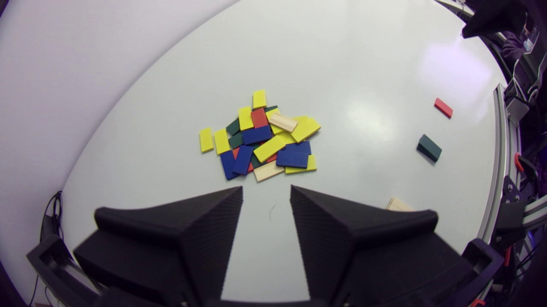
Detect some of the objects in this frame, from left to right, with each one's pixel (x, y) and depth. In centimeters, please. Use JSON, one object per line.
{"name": "yellow wooden block", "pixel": [206, 143], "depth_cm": 30.8}
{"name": "yellow wooden block", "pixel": [222, 144], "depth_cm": 30.0}
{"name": "blue wooden block", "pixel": [227, 160], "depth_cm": 28.5}
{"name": "dark green wooden block", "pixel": [233, 128], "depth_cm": 30.8}
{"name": "blue wooden block", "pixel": [242, 160], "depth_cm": 27.3}
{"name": "yellow wooden block", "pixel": [245, 122], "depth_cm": 30.1}
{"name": "blue wooden block", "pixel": [251, 136], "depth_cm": 28.5}
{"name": "red wooden block", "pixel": [259, 119], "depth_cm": 29.6}
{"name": "yellow wooden block", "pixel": [259, 99], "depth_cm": 31.8}
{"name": "yellow wooden block", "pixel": [267, 170], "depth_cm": 26.5}
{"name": "yellow wooden block", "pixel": [271, 146], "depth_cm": 27.2}
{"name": "blue wooden block", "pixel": [284, 158], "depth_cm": 26.0}
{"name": "yellow wooden block", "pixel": [286, 136], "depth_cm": 28.0}
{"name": "yellow wooden block", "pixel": [303, 130], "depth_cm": 27.2}
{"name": "blue wooden block", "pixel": [304, 147], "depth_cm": 26.6}
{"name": "yellow wooden block", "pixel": [311, 165], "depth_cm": 25.2}

